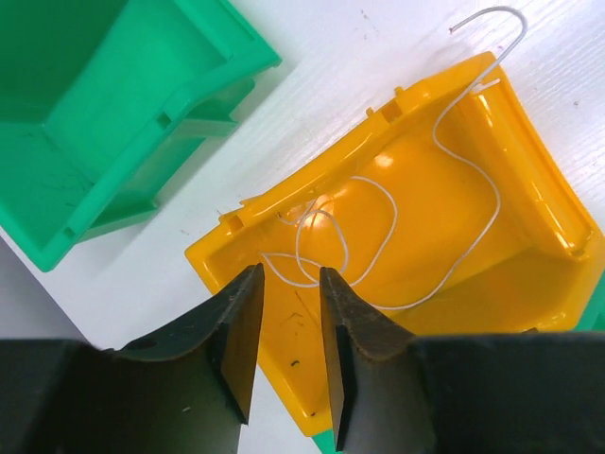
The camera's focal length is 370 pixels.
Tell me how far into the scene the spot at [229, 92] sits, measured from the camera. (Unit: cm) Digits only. 21.0
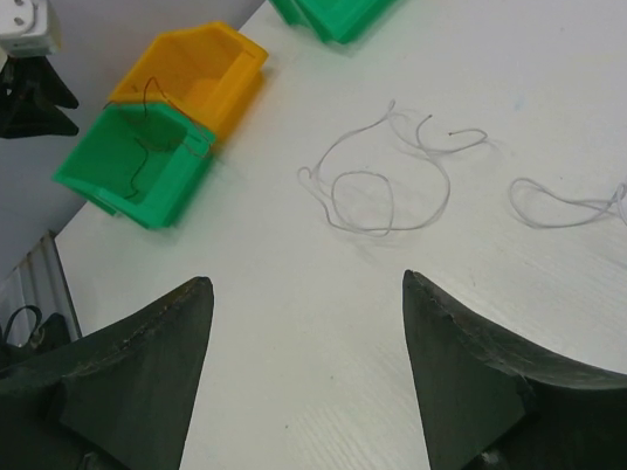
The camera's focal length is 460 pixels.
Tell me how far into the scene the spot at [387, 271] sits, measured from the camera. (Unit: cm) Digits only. 32.1
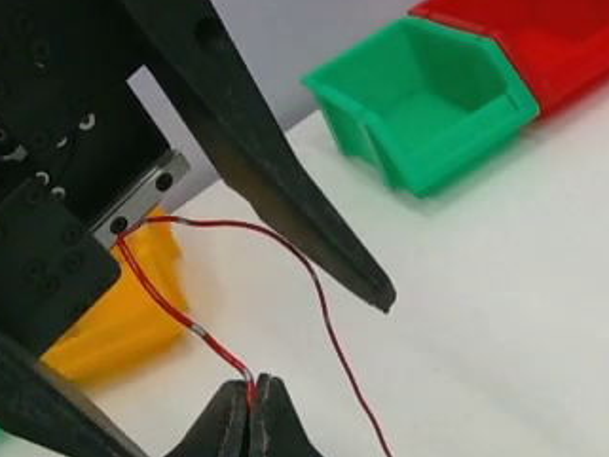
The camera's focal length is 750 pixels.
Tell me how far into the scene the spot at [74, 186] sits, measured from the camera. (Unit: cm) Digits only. 20.8
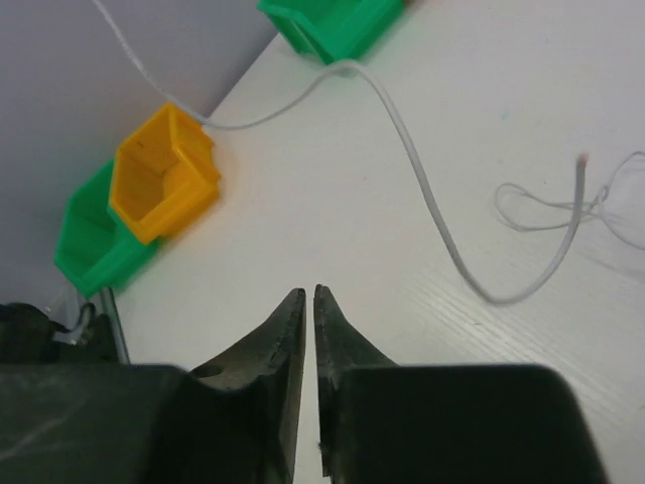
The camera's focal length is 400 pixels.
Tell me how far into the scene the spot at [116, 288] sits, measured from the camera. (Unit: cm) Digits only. 55.2
